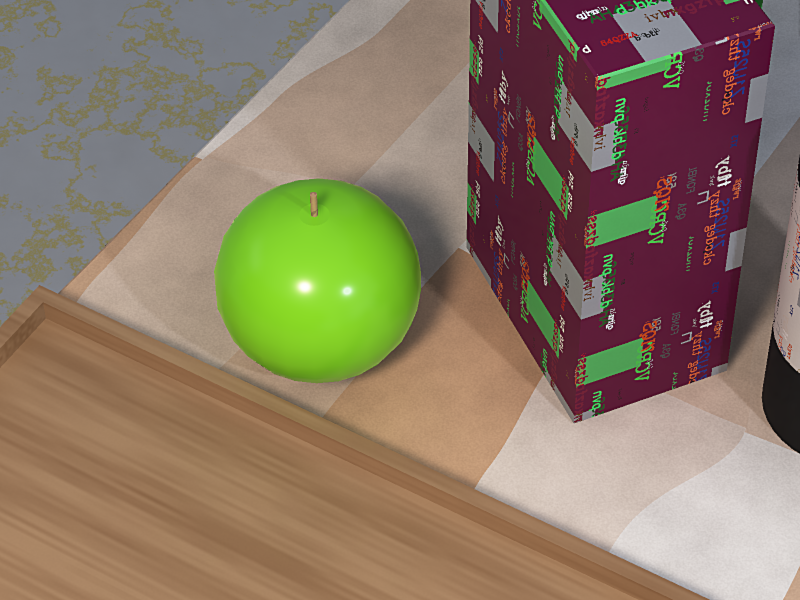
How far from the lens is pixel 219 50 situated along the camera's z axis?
220.5 centimetres

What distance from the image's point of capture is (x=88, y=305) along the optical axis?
91.5cm

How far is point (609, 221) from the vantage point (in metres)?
0.800

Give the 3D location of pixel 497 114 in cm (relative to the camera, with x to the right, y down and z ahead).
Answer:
(3.4, -6.5, 84.8)

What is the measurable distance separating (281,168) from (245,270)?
0.121 meters

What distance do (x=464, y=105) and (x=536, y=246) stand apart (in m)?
0.147

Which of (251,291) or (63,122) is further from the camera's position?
(63,122)

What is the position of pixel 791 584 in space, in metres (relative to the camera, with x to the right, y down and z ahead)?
(0.133, 0.097, 0.827)

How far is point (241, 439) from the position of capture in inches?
34.16

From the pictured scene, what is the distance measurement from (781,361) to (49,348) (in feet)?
0.875

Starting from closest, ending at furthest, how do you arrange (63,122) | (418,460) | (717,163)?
(717,163) → (418,460) → (63,122)

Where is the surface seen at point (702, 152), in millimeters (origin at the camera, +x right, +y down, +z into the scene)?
(99, -48, 794)

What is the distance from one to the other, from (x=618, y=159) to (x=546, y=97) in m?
0.035

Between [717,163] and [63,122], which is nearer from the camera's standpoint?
[717,163]

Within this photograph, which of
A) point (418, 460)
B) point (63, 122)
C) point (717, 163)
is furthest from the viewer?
point (63, 122)

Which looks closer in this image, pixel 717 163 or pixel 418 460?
pixel 717 163

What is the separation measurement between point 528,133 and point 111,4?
147.3cm

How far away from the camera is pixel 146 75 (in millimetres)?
2184

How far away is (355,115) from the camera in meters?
0.981

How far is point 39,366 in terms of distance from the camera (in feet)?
2.924

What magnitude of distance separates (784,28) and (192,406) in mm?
311

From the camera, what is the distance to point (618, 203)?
0.795m

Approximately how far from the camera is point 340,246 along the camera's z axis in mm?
843
